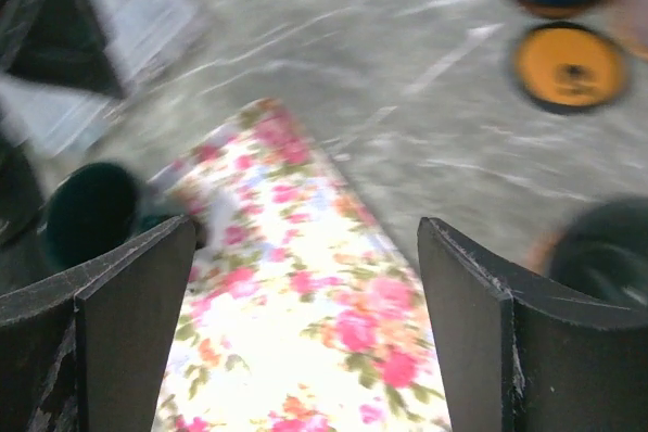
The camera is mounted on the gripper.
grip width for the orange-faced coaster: 8.1 cm
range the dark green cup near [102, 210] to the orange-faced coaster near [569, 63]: 39.4 cm
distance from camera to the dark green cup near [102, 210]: 38.3 cm
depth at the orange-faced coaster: 37.3 cm
